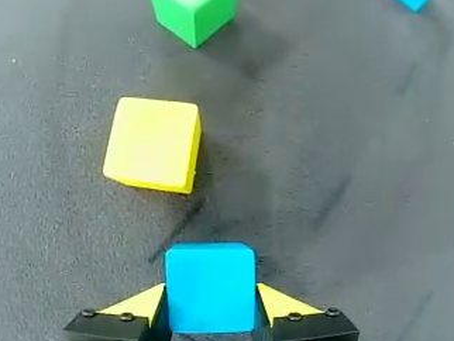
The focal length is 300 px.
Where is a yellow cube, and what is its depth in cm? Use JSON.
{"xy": [154, 144], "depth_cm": 9.8}
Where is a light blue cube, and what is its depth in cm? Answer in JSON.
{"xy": [210, 276], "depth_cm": 9.2}
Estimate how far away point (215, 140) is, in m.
0.130
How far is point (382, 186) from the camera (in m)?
0.129
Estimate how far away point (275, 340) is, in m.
0.066
